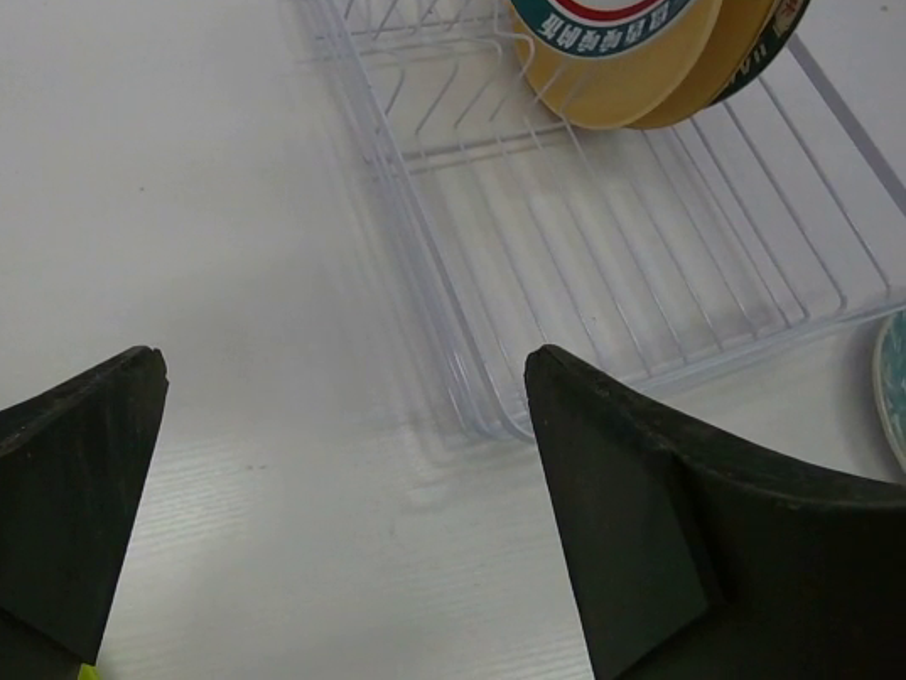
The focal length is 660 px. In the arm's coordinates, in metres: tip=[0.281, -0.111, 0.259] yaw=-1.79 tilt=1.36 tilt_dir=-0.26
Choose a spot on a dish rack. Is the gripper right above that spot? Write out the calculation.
Dish rack: pixel (682, 250)
Where the gripper would land: (285, 508)
Gap right in the image: about 0.283 m
Gap up in the image: about 0.187 m
Image right, in the arm's axes = (cos(yaw), sin(yaw)) = (cos(-1.79), sin(-1.79)) = (-0.217, -0.976)
Image up, in the arm's axes = (-sin(yaw), cos(yaw)) = (0.976, -0.217)
Move = gap right * image right + gap up * image up = 0.283 * (-0.217, -0.976) + 0.187 * (0.976, -0.217) = (0.121, -0.317) m
New position = tip + move = (0.281, -0.111) + (0.121, -0.317) = (0.402, -0.428) m
Length of the move = sqrt(0.121^2 + (-0.317)^2) = 0.339 m
Lined up (within 0.02 m)? 0.339 >= 0.02, so no
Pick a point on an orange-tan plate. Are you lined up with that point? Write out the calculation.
Orange-tan plate: pixel (599, 93)
Where the gripper would land: (285, 508)
Gap right in the image: about 0.200 m
Gap up in the image: about 0.270 m
Image right, in the arm's axes = (cos(yaw), sin(yaw)) = (cos(-1.79), sin(-1.79)) = (-0.217, -0.976)
Image up, in the arm's axes = (-sin(yaw), cos(yaw)) = (0.976, -0.217)
Move = gap right * image right + gap up * image up = 0.200 * (-0.217, -0.976) + 0.270 * (0.976, -0.217) = (0.220, -0.254) m
New position = tip + move = (0.281, -0.111) + (0.220, -0.254) = (0.501, -0.365) m
Length of the move = sqrt(0.220^2 + (-0.254)^2) = 0.336 m
Lined up (within 0.02 m)? 0.336 >= 0.02, so no
